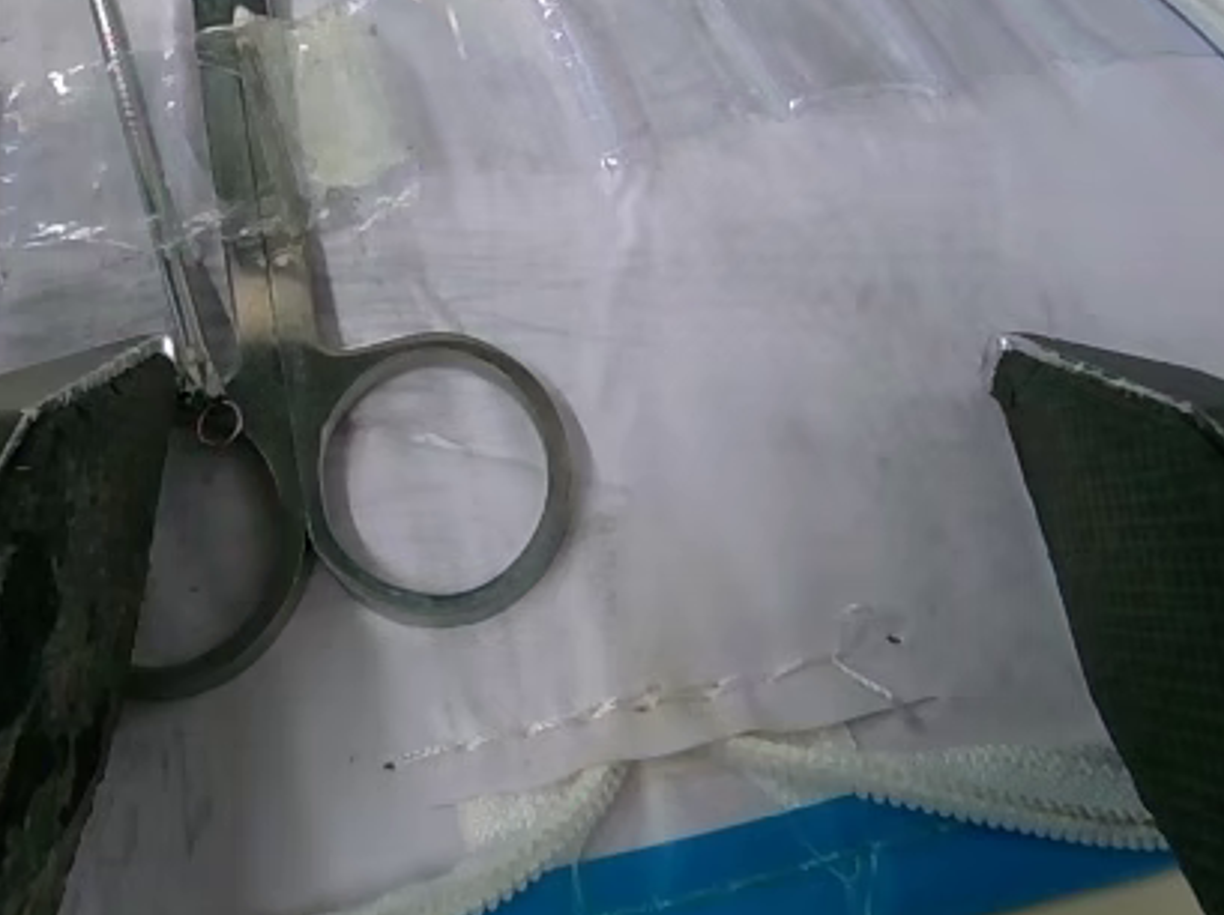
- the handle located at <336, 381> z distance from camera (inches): 4.2
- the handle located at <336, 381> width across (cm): 2.3
